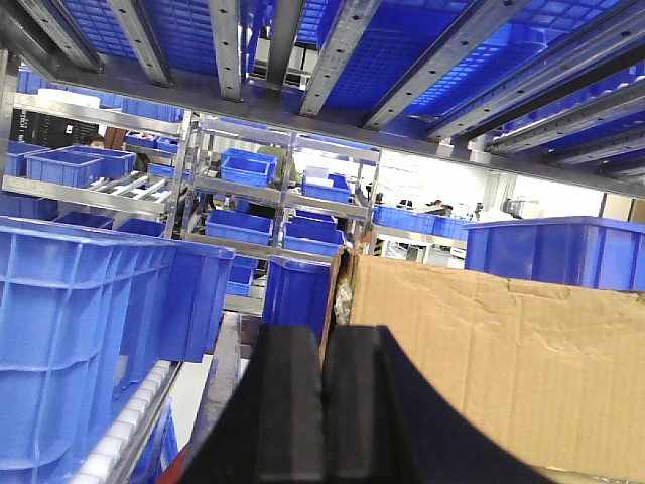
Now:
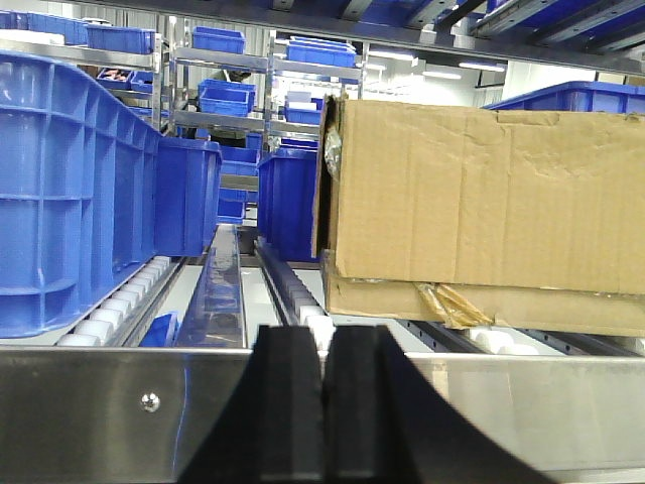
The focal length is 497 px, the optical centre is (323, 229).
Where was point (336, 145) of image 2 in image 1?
[346, 299]
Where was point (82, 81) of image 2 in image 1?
[107, 247]
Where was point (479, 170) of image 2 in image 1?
[488, 338]
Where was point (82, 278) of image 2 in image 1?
[78, 435]
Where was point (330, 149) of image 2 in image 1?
[340, 302]
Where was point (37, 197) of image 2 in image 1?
[46, 368]
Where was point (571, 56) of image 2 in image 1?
[585, 178]
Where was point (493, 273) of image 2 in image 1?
hidden
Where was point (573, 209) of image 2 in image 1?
[583, 387]
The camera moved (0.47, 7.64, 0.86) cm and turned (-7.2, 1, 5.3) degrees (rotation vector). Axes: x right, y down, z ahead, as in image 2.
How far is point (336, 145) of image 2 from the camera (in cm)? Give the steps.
Match in image 1: (346, 299)
Lens distortion: small
Without the rotation = (346, 299) rotated by (7.2, -1, -5.3) degrees = (341, 234)
Shift in y = 234 - 145 = 89 px
Pixels from centre = 234 - 229 = 5 px
Depth = (focal length · move down - pixels from centre · move ahead) / shift = (497 · 7.64 - 5 · 0.86) / 89 = (3797.08 - 4.3) / 89 = 3792.78 / 89 = 42.6 cm
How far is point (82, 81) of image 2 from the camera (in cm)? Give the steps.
Match in image 1: (107, 247)
Lens distortion: small
Without the rotation = (107, 247) rotated by (7.2, -1, -5.3) degrees = (96, 205)
Shift in y = 205 - 81 = 124 px
Pixels from centre = 205 - 229 = -24 px
Depth = (focal length · move down - pixels from centre · move ahead) / shift = (497 · 7.64 - (-24) · 0.86) / 124 = (3797.08 - (-20.64)) / 124 = 3817.72 / 124 = 30.8 cm
